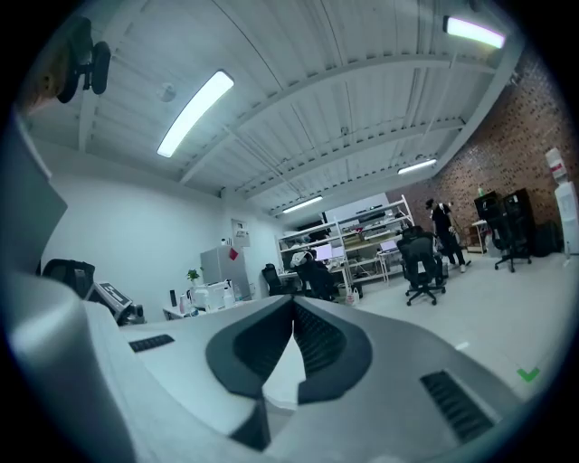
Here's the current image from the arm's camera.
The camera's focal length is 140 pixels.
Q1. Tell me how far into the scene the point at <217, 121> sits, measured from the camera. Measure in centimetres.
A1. about 126.9 centimetres

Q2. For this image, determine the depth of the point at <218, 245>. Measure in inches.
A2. about 94.8 inches

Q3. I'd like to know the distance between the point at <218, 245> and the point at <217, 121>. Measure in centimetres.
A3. about 203.9 centimetres

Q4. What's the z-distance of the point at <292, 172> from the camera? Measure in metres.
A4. about 2.696 metres

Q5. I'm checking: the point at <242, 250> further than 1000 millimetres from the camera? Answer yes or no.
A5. yes

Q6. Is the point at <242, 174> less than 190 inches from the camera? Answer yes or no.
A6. yes

